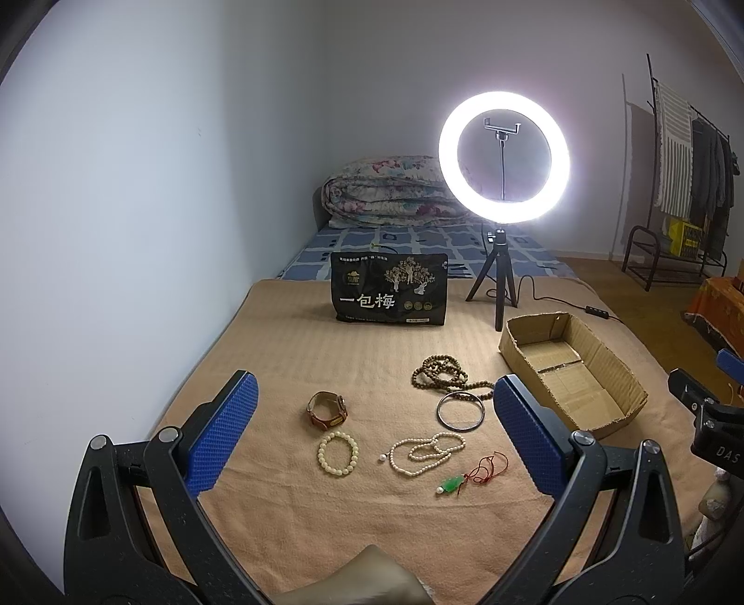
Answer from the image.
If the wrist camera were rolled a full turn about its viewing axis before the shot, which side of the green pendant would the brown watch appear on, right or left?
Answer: left
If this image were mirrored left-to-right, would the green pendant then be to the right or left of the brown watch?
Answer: left
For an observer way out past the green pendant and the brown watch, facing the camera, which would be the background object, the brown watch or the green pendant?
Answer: the green pendant
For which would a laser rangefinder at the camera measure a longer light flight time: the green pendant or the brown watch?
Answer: the brown watch
